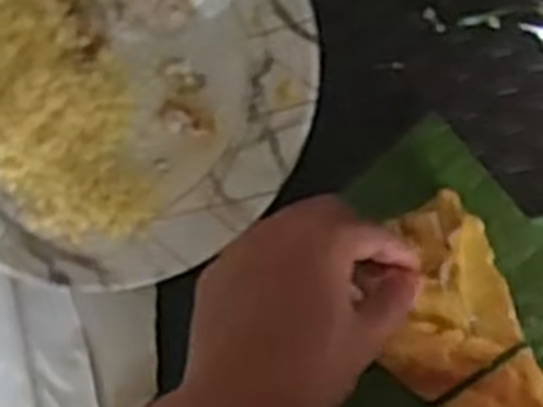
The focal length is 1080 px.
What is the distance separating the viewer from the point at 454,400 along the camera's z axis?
53.7cm

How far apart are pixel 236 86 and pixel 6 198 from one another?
0.131m

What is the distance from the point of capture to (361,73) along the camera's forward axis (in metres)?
0.564

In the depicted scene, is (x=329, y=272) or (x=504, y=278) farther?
(x=504, y=278)

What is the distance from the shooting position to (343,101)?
56.5cm

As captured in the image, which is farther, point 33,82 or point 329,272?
point 33,82

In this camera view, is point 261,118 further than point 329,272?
Yes

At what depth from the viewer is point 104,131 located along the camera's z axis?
54.5cm

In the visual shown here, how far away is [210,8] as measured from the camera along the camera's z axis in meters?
0.551

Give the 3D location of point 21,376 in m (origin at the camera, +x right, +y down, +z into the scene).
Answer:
(-0.127, 0.088, 0.545)

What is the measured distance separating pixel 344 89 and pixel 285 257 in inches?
5.77

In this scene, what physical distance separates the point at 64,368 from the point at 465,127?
0.783 feet

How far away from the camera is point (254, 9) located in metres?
0.548

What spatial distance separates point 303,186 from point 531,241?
116 millimetres

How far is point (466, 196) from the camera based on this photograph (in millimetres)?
554

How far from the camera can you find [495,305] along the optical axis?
21.10 inches

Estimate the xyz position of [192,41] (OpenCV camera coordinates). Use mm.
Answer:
(-41, -83, 552)

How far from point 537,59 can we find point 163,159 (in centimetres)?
19.5

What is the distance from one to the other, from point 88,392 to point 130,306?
0.049m

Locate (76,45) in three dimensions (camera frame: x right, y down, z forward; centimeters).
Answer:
(-9.9, -8.0, 53.9)

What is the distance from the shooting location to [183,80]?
554mm
